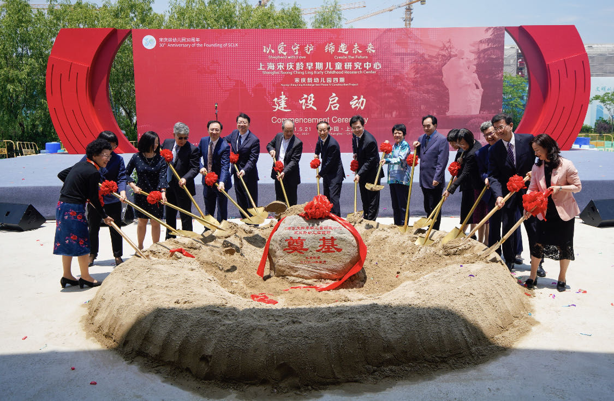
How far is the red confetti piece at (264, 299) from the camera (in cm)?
344.3
